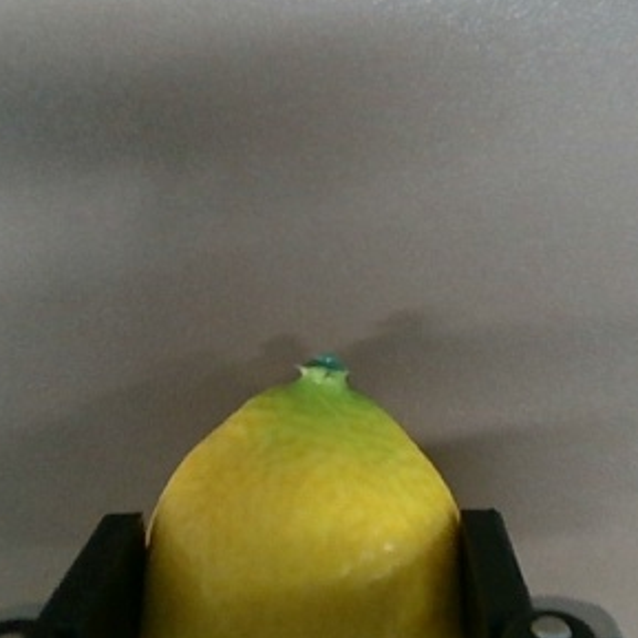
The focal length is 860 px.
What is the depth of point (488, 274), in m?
0.17
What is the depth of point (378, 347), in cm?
16.9
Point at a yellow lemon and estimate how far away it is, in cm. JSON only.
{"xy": [301, 608], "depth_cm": 13.1}
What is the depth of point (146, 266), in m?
0.16
